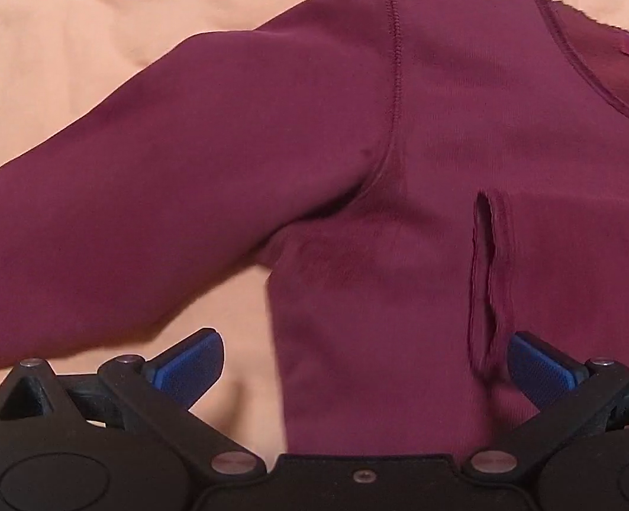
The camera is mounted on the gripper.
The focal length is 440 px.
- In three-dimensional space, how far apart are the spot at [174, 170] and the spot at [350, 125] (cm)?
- The spot at [174, 170] and the spot at [350, 125] sit about 9.2cm from each other.
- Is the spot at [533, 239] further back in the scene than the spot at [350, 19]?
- no
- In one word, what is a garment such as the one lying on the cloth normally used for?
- Wearing
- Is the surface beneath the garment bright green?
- No, it is a pale peach colour.
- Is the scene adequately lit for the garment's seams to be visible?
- Yes, the seams are visible.
